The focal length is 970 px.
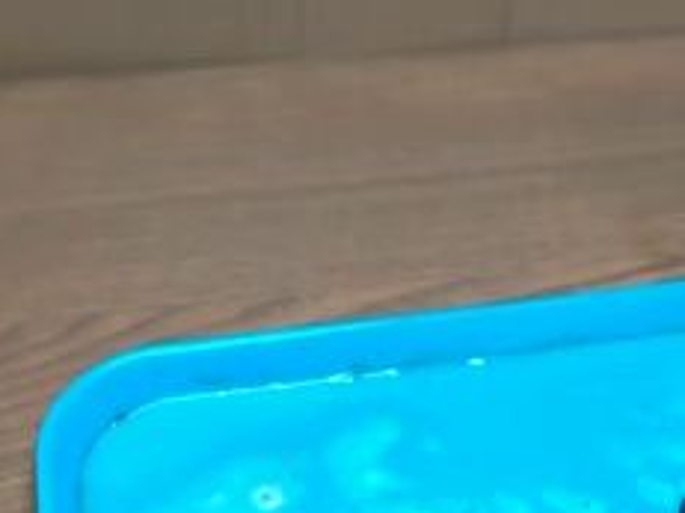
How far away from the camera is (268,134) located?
536mm

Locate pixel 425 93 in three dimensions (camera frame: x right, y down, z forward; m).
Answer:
(0.049, -0.100, 0.592)

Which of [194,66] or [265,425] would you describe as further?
[194,66]

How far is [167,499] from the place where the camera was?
12.31 inches

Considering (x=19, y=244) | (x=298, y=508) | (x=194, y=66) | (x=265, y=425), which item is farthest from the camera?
(x=194, y=66)

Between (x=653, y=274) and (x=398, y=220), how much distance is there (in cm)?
11.4

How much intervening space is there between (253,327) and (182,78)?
0.252 meters

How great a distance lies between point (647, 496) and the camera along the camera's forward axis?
0.331m

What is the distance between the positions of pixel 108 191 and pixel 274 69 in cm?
18.0

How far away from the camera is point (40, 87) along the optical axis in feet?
1.883

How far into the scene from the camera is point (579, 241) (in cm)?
46.3

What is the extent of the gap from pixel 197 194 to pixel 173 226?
0.109 ft

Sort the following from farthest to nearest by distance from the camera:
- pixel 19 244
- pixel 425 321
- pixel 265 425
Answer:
pixel 19 244 → pixel 425 321 → pixel 265 425

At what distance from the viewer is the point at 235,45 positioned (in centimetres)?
61.2

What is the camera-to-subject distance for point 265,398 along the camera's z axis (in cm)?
35.4

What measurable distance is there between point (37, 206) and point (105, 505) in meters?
0.197

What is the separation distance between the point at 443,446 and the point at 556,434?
4.0 centimetres

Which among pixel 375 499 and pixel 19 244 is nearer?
pixel 375 499

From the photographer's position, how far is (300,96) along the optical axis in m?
0.580

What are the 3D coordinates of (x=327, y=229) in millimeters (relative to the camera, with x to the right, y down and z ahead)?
(-8, -13, 457)

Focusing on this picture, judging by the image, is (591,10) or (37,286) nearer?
(37,286)

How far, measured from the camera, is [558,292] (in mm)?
428

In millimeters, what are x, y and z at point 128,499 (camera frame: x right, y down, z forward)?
(-69, 78, 311)
